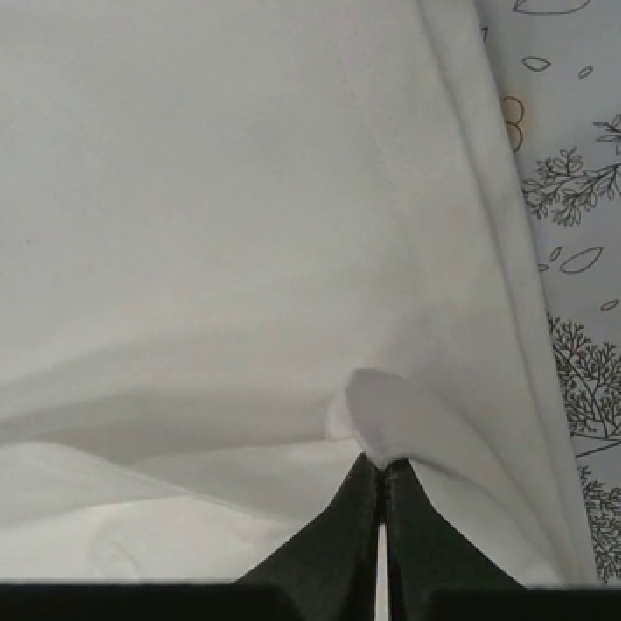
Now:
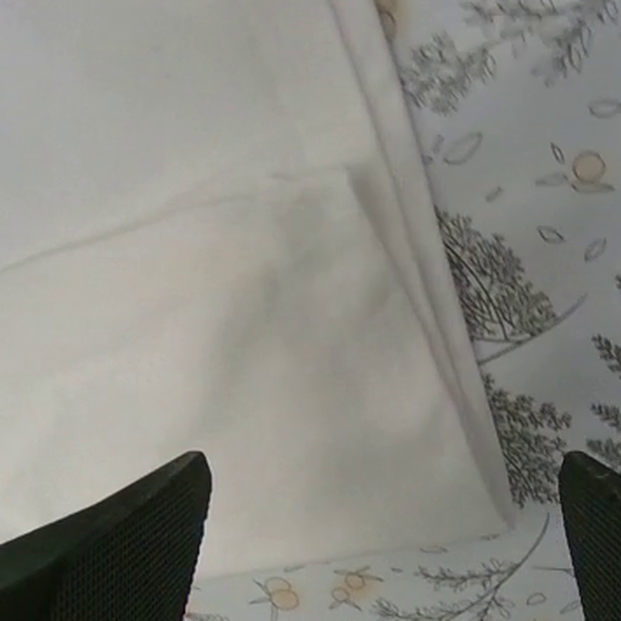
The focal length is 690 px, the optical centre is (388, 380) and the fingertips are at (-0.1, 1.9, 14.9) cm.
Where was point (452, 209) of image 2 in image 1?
[564, 315]
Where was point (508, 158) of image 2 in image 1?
out of view
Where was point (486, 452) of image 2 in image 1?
[575, 534]
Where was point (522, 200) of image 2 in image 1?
out of view
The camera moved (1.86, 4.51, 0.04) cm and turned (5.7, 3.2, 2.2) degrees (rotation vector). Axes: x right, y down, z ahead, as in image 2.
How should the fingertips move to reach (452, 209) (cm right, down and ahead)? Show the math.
In image 1: (564, 315)
Lens distortion: small
Corrected for the turn = (564, 315) rotated by (-5.7, -3.2, -2.2) degrees = (521, 378)
Shift in y = 378 - 209 = 169 px
Pixels from centre = 378 - 380 = -2 px
Depth = (focal length × move down - pixels from centre × move ahead) / shift = (690 × 4.51 - (-2) × 0.04) / 169 = (3111.9 - (-0.08)) / 169 = 3111.98 / 169 = 18.4 cm
Right of the camera = (x - centre x) × depth / focal length = (452 - 388) × 18.4 / 690 = 1.7 cm
Down from the camera = (y - centre y) × depth / focal length = (209 - 380) × 18.4 / 690 = -4.6 cm
Offset = (right, down, depth) - fingertips = (1.7, -4.6, 18.4) - (-0.1, 1.9, 14.9) = (1.8, -6.5, 3.5) cm
Between the fingers? no
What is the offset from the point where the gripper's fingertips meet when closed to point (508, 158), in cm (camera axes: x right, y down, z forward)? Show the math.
In image 1: out of view, so can't triangulate
Depth by eye ≈ 17.5 cm
Right of the camera = (x - centre x) × depth / focal length = (508 - 388) × 17.5 / 690 = 3.0 cm
Down from the camera = (y - centre y) × depth / focal length = (158 - 380) × 17.5 / 690 = -5.6 cm
Offset = (right, down, depth) - fingertips = (3.0, -5.6, 17.5) - (-0.1, 1.9, 14.9) = (3.1, -7.5, 2.6) cm
Between the fingers? no
